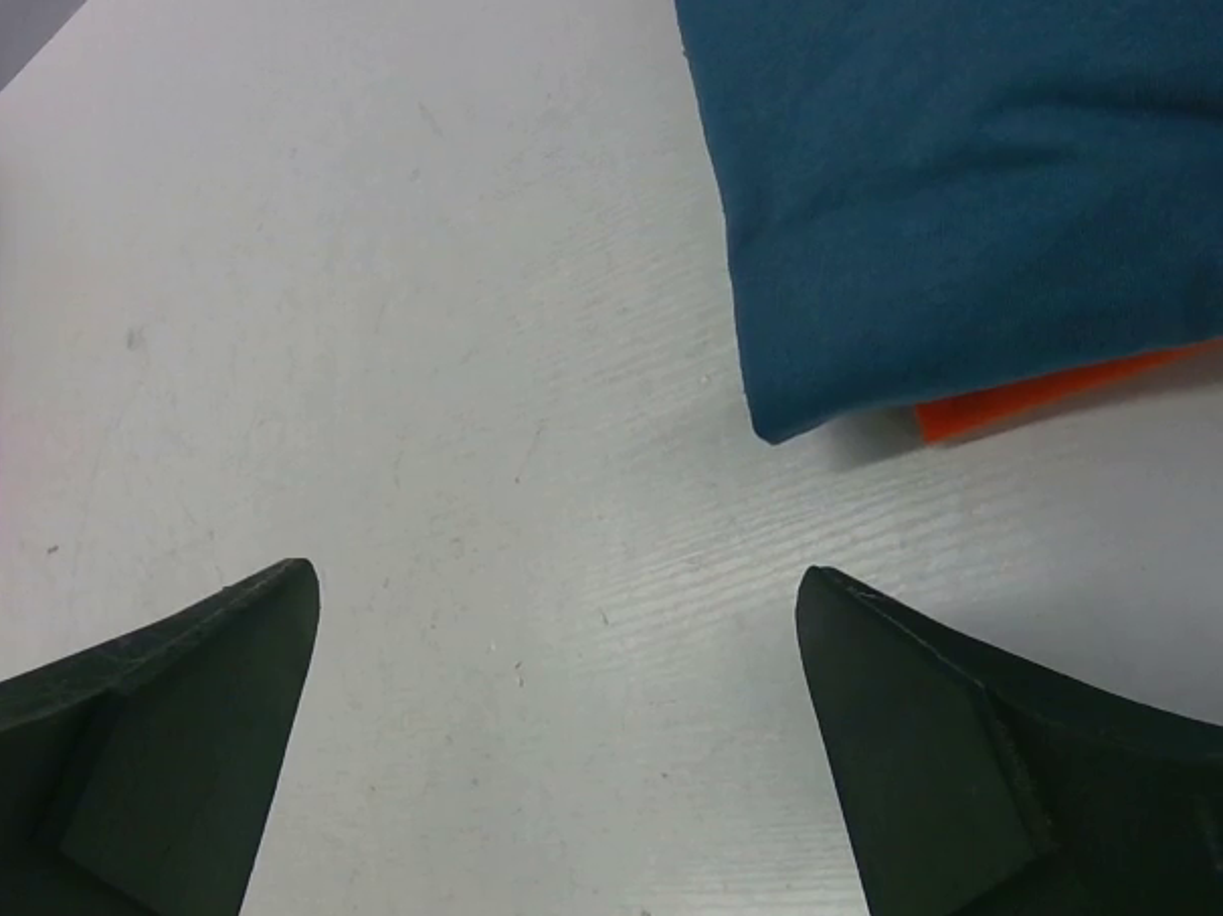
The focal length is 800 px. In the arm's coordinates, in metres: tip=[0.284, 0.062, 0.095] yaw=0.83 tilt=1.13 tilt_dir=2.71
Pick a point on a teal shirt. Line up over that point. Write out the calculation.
Teal shirt: pixel (961, 182)
Spot straight below the gripper: (742, 595)
Gap right in the image ≈ 0.070 m
Gap up in the image ≈ 0.080 m
Image right, in the arm's axes = (cos(yaw), sin(yaw)) = (cos(0.83), sin(0.83)) = (0.675, 0.738)
Image up, in the arm's axes = (-sin(yaw), cos(yaw)) = (-0.738, 0.675)
Move = gap right × image right + gap up × image up = 0.070 × (0.675, 0.738) + 0.080 × (-0.738, 0.675) = (-0.012, 0.106) m
Goal = tip + move = (0.284, 0.062) + (-0.012, 0.106) = (0.272, 0.168) m
Length of the move = √((-0.012)² + 0.106²) = 0.107 m
Lined up before moving (within 0.02 m)? 0.107 ≥ 0.02, so no
